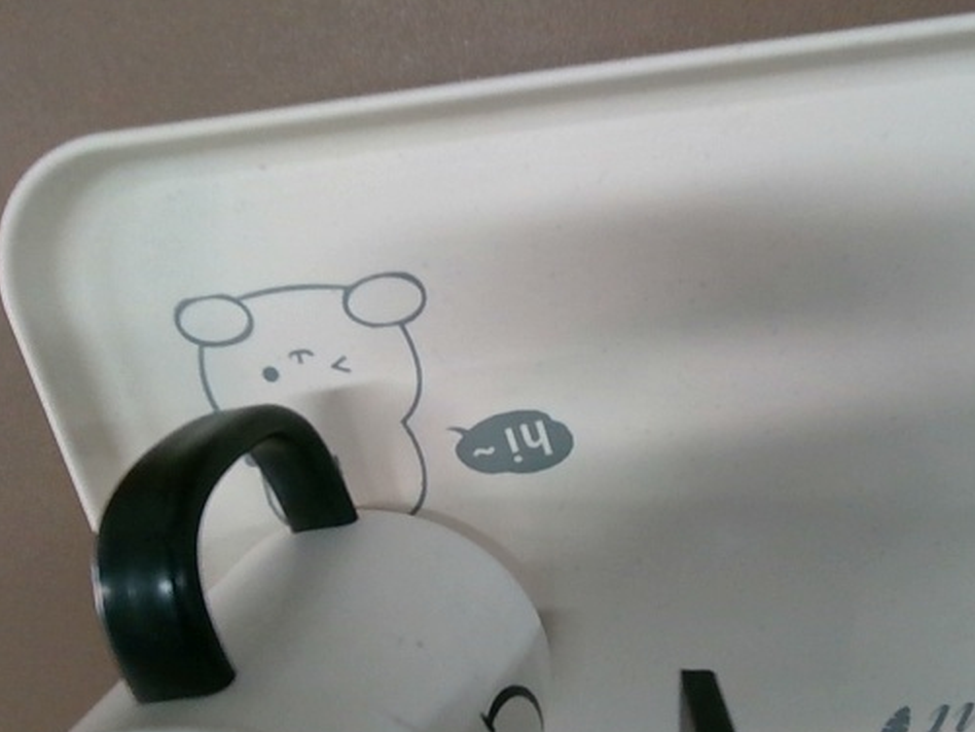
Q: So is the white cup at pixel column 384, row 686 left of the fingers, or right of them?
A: left
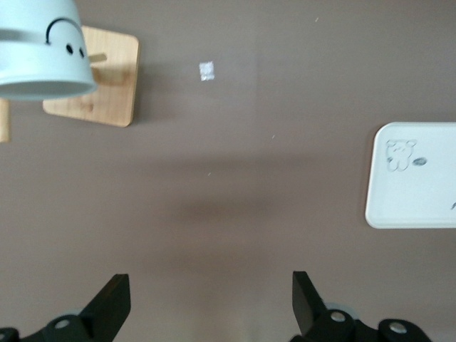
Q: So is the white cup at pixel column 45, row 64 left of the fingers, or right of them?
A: left
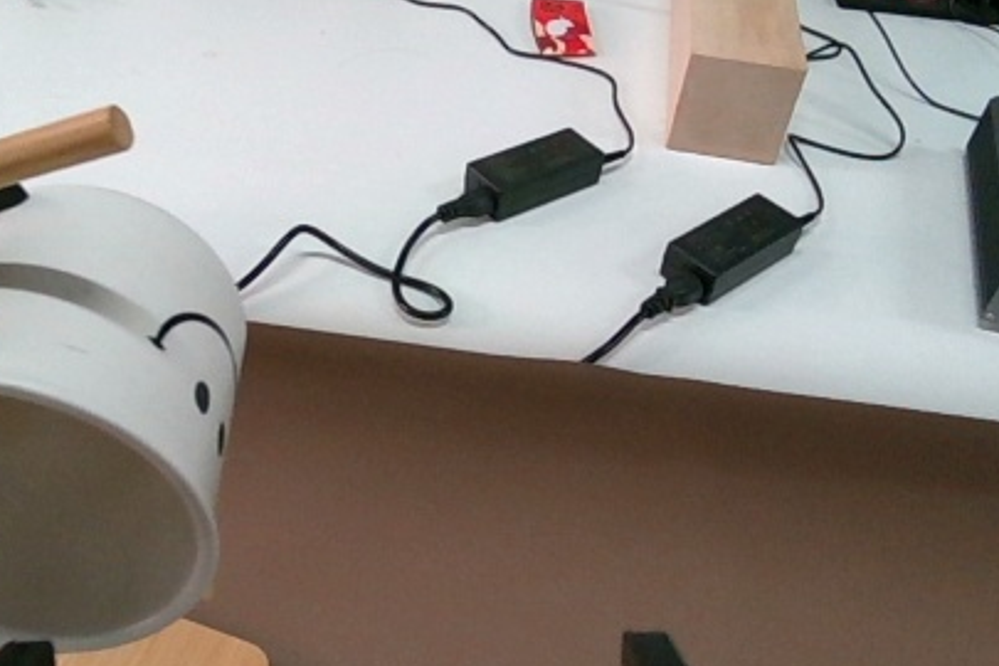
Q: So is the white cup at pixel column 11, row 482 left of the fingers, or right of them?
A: left
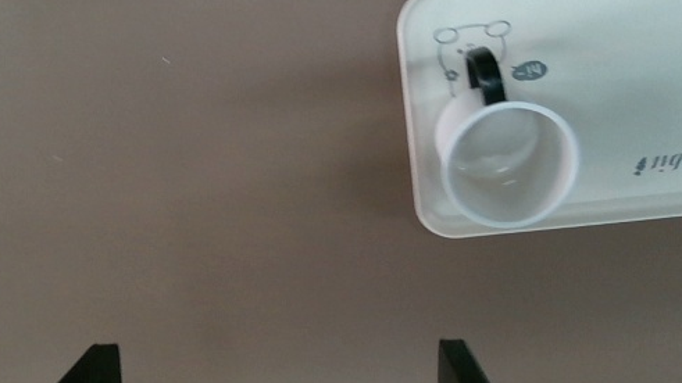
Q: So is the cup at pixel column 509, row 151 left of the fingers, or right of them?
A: right
